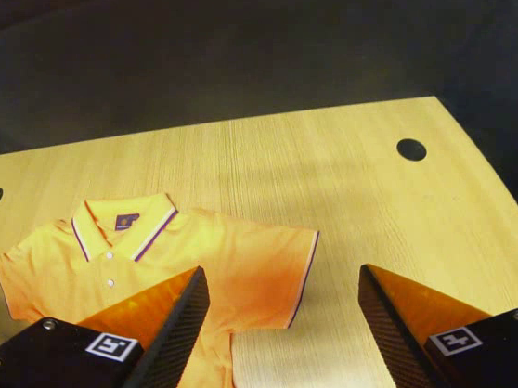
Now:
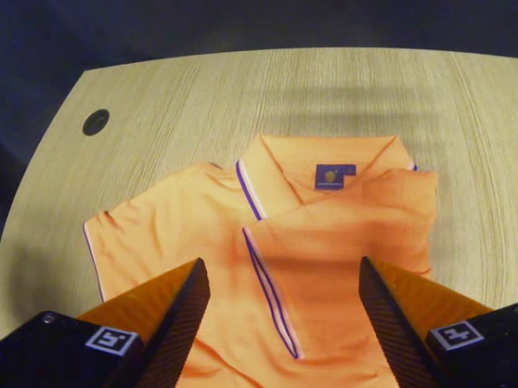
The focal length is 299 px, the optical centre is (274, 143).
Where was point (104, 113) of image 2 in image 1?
[0, 190]
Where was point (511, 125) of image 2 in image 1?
[268, 168]
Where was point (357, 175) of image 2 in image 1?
[139, 220]
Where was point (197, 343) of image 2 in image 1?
hidden
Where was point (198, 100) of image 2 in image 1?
[55, 178]
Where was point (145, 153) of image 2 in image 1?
[25, 216]
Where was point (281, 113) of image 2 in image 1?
[103, 182]
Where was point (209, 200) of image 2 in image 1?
[57, 240]
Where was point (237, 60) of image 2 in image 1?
[80, 147]
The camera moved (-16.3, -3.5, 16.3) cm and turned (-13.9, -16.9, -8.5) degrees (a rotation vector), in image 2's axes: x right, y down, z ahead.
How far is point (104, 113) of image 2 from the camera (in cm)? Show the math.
In image 1: (0, 190)
Lens distortion: too large to triangulate
Depth by eye ~ 42.2 cm
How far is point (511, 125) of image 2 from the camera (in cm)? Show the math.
In image 1: (268, 168)
Lens distortion: too large to triangulate
Depth by eye ~ 28.1 cm
